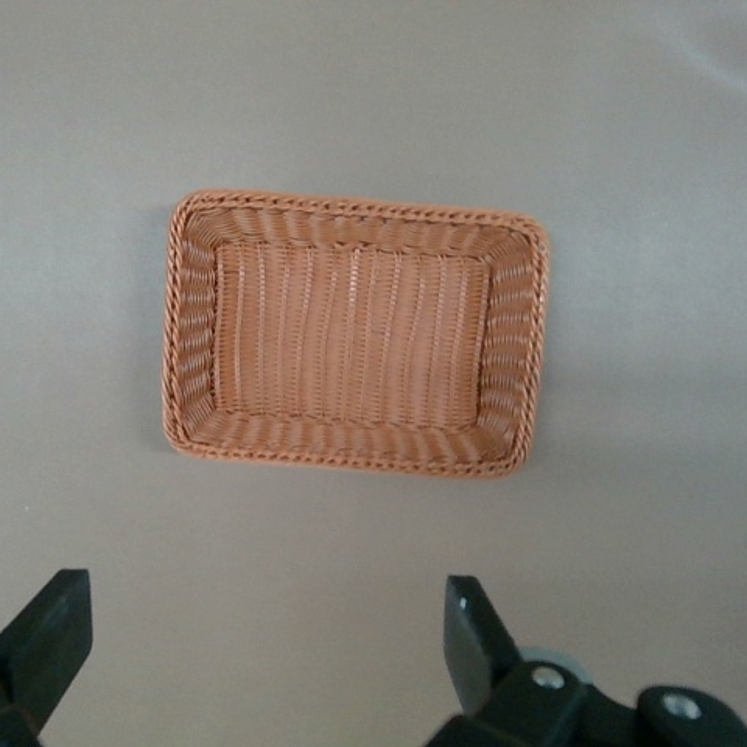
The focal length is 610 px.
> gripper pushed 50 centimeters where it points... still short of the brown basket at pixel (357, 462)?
No
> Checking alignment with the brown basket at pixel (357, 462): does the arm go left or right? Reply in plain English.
It's right for the brown basket at pixel (357, 462).
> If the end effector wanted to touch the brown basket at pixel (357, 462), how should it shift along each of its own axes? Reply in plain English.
Move the gripper 5.7 centimeters to the right, 5.1 centimeters down and 40.3 centimeters forward.
